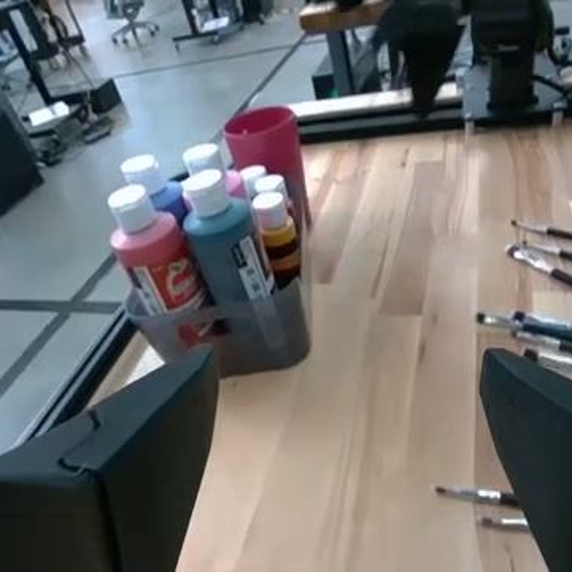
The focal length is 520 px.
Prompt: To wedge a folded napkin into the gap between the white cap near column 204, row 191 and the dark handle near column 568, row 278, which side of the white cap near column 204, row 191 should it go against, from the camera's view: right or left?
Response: Right.

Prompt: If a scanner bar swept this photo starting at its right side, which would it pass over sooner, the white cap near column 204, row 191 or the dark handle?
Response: The dark handle.

